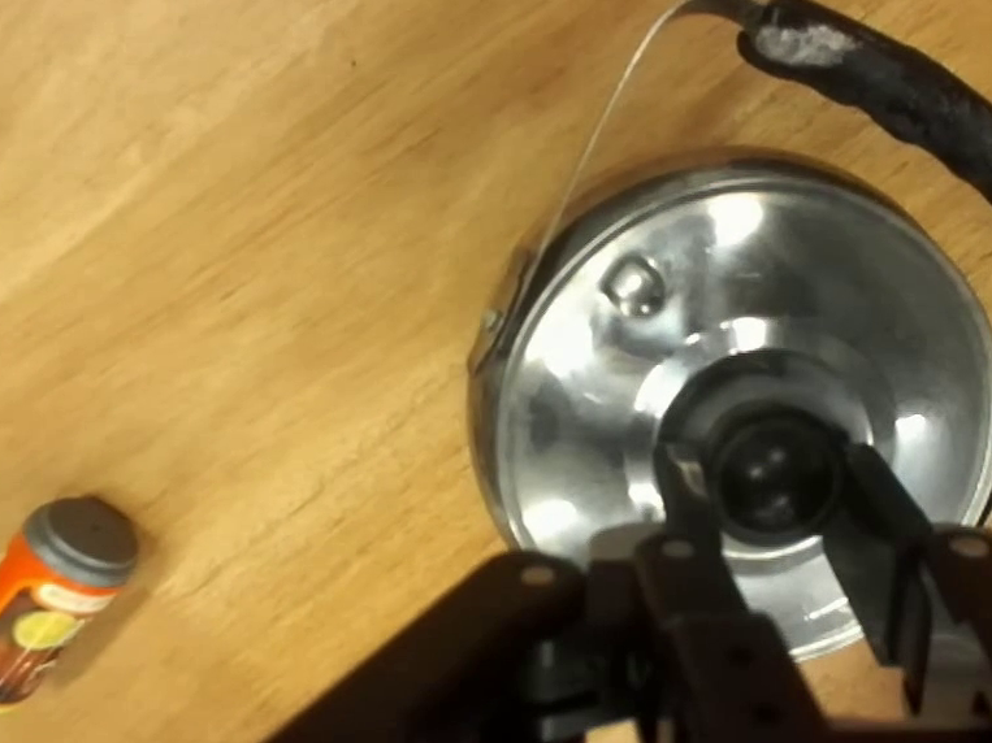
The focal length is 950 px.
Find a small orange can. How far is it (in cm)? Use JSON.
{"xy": [64, 566], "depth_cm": 23.4}
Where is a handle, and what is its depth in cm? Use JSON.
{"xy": [804, 44], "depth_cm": 17.7}
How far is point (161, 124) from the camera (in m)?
0.234
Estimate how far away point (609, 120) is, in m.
0.243
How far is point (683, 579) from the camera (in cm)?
11.9
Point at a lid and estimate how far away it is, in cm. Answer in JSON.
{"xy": [745, 291], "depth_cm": 16.9}
